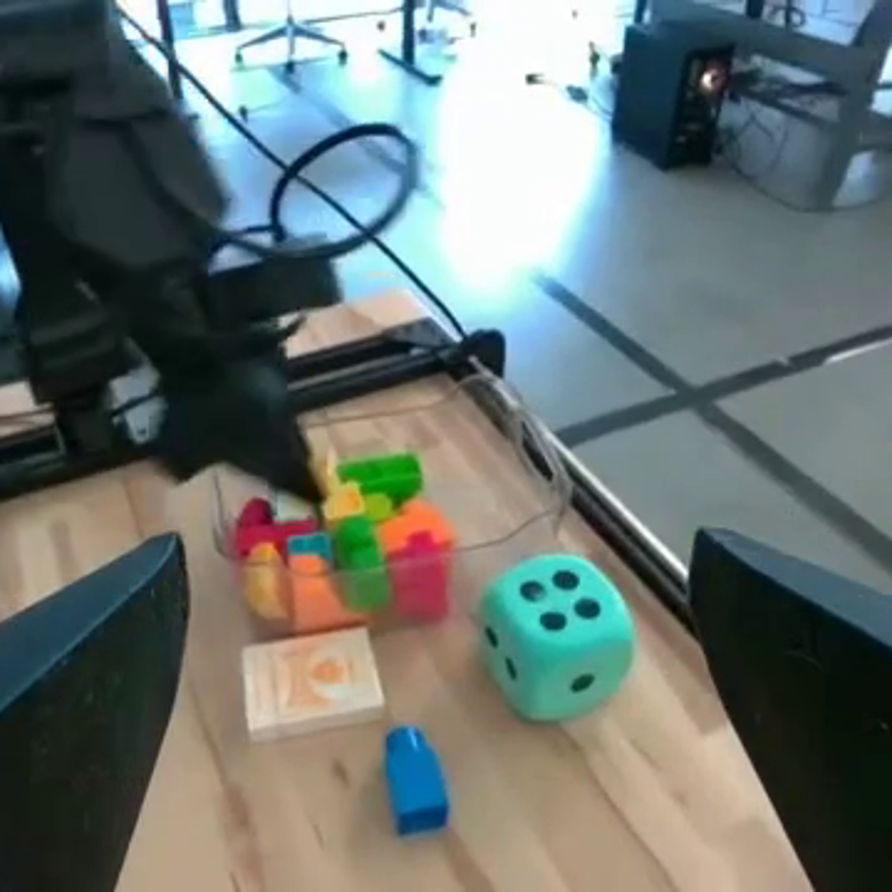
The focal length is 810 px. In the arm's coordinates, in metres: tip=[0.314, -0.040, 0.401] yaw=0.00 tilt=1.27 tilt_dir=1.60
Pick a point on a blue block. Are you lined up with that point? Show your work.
Blue block: at (417, 784)
Where the gripper would land if lowered vertically: below the picture
Offset right in the picture ~ -0.019 m
Offset up in the picture ~ 0.180 m
Picture right, in the arm's axes = (cos(yaw), sin(yaw)) = (cos(0.00), sin(0.00)) = (1.000, 0.000)
Picture up, in the arm's axes = (-sin(yaw), cos(yaw)) = (0.000, 1.000)
Move = offset right * picture right + offset up * picture up = -0.019 * (1.000, 0.000) + 0.180 * (0.000, 1.000) = (-0.019, 0.180) m
New position = tip + move = (0.314, -0.040) + (-0.019, 0.180) = (0.295, 0.140) m
Distance to move = sqrt((-0.019)**2 + 0.180**2) = 0.181 m
Lined up (within 0.02 m)? 0.181 >= 0.02, so no
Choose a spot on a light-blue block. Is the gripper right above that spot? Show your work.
Light-blue block: at (553, 610)
Where the gripper would land if lowered vertically: below the picture
Offset right in the picture ~ 0.075 m
Offset up in the picture ~ 0.270 m
Picture right, in the arm's axes = (cos(yaw), sin(yaw)) = (cos(0.00), sin(0.00)) = (1.000, 0.000)
Picture up, in the arm's axes = (-sin(yaw), cos(yaw)) = (0.000, 1.000)
Move = offset right * picture right + offset up * picture up = 0.075 * (1.000, 0.000) + 0.270 * (0.000, 1.000) = (0.075, 0.270) m
New position = tip + move = (0.314, -0.040) + (0.075, 0.270) = (0.389, 0.230) m
Distance to move = sqrt(0.075**2 + 0.270**2) = 0.280 m
Lined up (within 0.02 m)? 0.280 >= 0.02, so no
